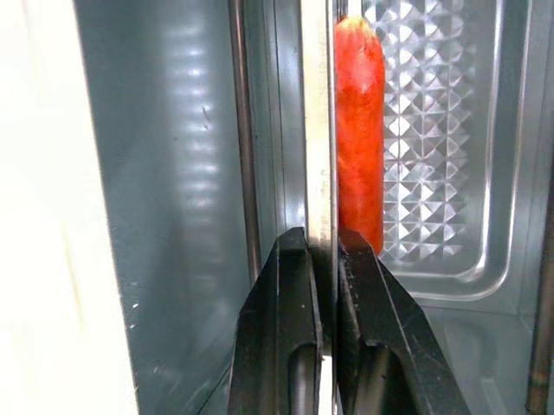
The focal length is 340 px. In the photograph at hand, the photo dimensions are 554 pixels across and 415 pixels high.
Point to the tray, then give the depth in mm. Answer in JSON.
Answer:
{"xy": [415, 137], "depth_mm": 259}

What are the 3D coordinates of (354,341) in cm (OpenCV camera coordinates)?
(1.5, 2.4, 6.0)

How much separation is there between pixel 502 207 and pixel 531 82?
83 millimetres

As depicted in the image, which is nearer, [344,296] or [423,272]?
[344,296]

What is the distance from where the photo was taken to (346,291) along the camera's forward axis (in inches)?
2.60

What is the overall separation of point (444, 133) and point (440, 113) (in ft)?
0.049

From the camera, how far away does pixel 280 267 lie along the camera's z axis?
72mm

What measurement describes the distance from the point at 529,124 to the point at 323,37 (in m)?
0.211

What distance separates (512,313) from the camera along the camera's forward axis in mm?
237

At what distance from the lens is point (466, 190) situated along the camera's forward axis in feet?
0.826

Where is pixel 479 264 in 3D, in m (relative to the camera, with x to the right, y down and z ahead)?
(0.157, 0.044, 0.258)

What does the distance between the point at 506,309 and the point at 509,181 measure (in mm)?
91

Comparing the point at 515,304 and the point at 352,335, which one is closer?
the point at 352,335

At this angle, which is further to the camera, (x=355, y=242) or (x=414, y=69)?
(x=414, y=69)

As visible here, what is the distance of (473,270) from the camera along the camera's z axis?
259mm

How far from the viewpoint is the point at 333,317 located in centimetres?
7.2

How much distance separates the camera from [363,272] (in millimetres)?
69

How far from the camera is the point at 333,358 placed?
0.071 metres
